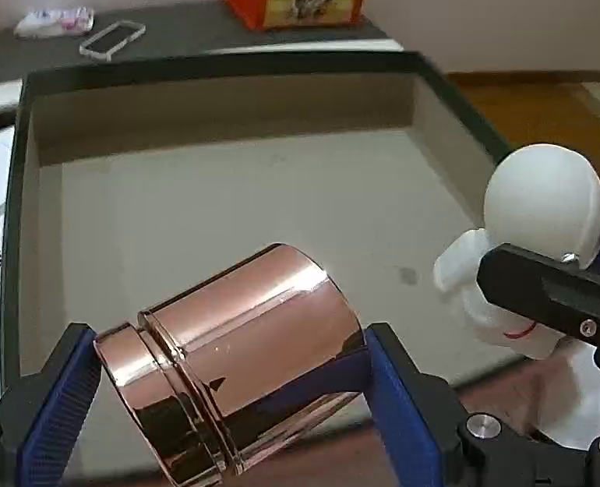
Operator: Estimate the distance between the camera and the surface at (143, 266). Use cm. Digits only.
Robot: 24.2
Operator: So how far is the surface at (574, 146) from the surface at (143, 266)? Use cm. Digits only.
Robot: 216.6
Operator: which of the surface at (354, 336) and the surface at (339, 280) does the camera see from farther away
Robot: surface at (339, 280)
Operator: Who is nearer to the camera, the surface at (54, 199) or the surface at (574, 146)?
Robot: surface at (54, 199)
Operator: What's the distance from my viewpoint to the surface at (393, 80)? Use cm. Digits only.
Robot: 34.7
